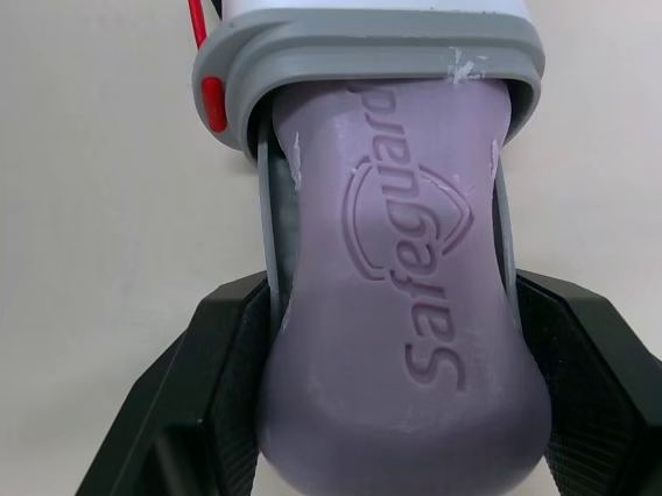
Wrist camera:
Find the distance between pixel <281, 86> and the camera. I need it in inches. 3.5
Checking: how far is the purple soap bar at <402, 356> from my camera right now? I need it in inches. 2.7
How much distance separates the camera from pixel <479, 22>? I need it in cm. 8.3
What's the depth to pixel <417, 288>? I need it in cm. 7.0
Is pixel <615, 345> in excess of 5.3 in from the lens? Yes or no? no
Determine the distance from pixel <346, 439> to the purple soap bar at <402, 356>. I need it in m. 0.014
